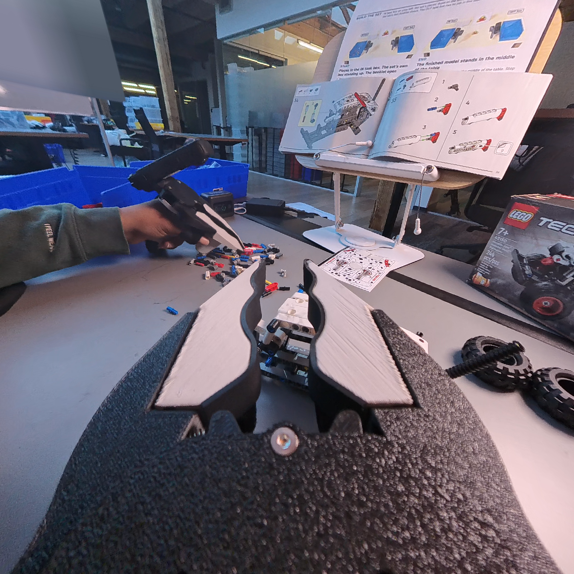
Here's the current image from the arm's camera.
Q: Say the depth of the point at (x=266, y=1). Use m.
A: 3.942 m
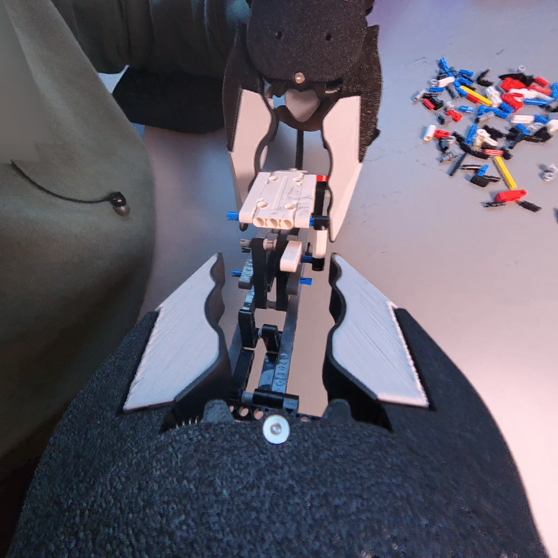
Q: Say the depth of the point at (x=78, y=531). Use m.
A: 0.039 m
